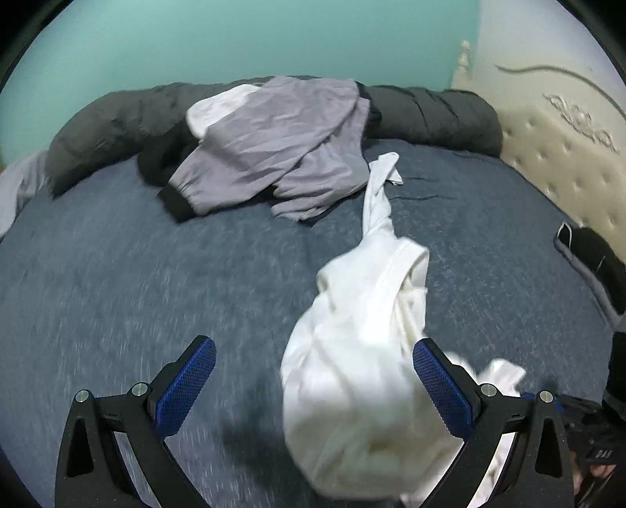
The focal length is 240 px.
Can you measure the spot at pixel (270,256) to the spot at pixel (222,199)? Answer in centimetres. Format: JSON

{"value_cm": 14}

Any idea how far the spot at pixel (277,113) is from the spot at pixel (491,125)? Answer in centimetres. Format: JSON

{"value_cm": 88}

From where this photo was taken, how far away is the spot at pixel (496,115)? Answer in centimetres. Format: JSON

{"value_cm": 66}

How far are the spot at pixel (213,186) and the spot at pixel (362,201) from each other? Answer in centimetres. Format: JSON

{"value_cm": 26}

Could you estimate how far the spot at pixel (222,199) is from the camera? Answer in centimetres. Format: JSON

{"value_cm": 35}

